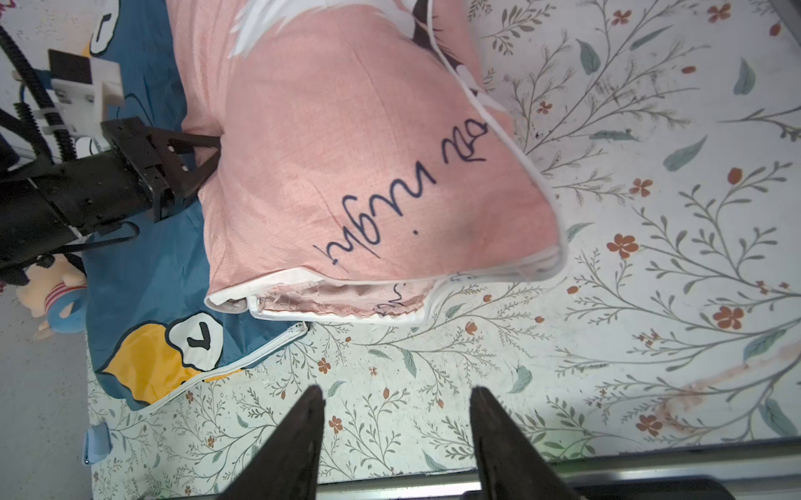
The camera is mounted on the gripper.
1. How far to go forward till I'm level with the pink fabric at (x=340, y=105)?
Approximately 10.4 centimeters
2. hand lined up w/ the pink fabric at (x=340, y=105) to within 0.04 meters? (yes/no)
No
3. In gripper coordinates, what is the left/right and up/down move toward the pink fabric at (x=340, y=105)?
3.2 centimeters left, 8.4 centimeters up
